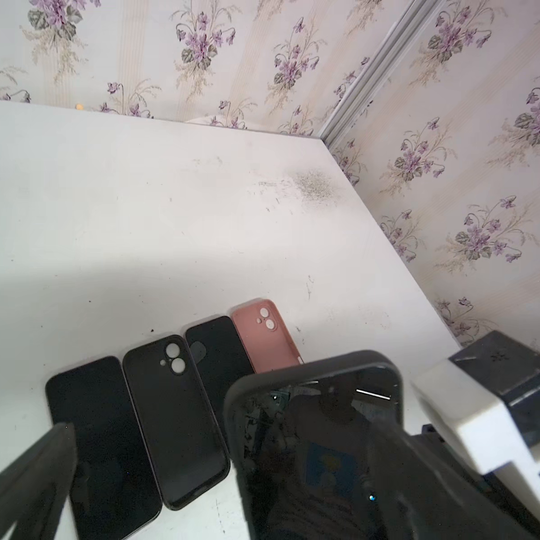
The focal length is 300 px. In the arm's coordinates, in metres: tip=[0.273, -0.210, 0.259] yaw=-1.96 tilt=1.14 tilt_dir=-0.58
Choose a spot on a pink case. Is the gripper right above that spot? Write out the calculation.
Pink case: at (266, 336)
Spot straight below the gripper: (126, 483)
Gap right in the image ≈ 0.161 m
Gap up in the image ≈ 0.161 m
Image right, in the arm's axes = (cos(yaw), sin(yaw)) = (cos(-1.96), sin(-1.96)) = (-0.379, -0.925)
Image up, in the arm's axes = (-sin(yaw), cos(yaw)) = (0.925, -0.379)
Move = gap right × image right + gap up × image up = 0.161 × (-0.379, -0.925) + 0.161 × (0.925, -0.379) = (0.088, -0.210) m
New position = tip + move = (0.273, -0.210) + (0.088, -0.210) = (0.361, -0.420) m
Length of the move = √(0.088² + (-0.210)²) = 0.228 m
Lined up (within 0.02 m)? 0.228 ≥ 0.02, so no
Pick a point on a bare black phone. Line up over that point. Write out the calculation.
Bare black phone: at (103, 444)
Spot straight below the gripper: (126, 483)
Gap right in the image ≈ -0.027 m
Gap up in the image ≈ 0.028 m
Image right, in the arm's axes = (cos(yaw), sin(yaw)) = (cos(-1.96), sin(-1.96)) = (-0.379, -0.925)
Image up, in the arm's axes = (-sin(yaw), cos(yaw)) = (0.925, -0.379)
Move = gap right × image right + gap up × image up = -0.027 × (-0.379, -0.925) + 0.028 × (0.925, -0.379) = (0.036, 0.014) m
New position = tip + move = (0.273, -0.210) + (0.036, 0.014) = (0.309, -0.196) m
Length of the move = √(0.036² + 0.014²) = 0.039 m
Lined up before the move (within 0.02 m)? 0.039 ≥ 0.02, so no
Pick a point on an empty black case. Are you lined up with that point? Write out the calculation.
Empty black case: at (173, 421)
Spot straight below the gripper: (126, 483)
Gap right in the image ≈ 0.038 m
Gap up in the image ≈ 0.051 m
Image right, in the arm's axes = (cos(yaw), sin(yaw)) = (cos(-1.96), sin(-1.96)) = (-0.379, -0.925)
Image up, in the arm's axes = (-sin(yaw), cos(yaw)) = (0.925, -0.379)
Move = gap right × image right + gap up × image up = 0.038 × (-0.379, -0.925) + 0.051 × (0.925, -0.379) = (0.033, -0.054) m
New position = tip + move = (0.273, -0.210) + (0.033, -0.054) = (0.306, -0.264) m
Length of the move = √(0.033² + (-0.054)²) = 0.063 m
Lined up (within 0.02 m)? 0.063 ≥ 0.02, so no
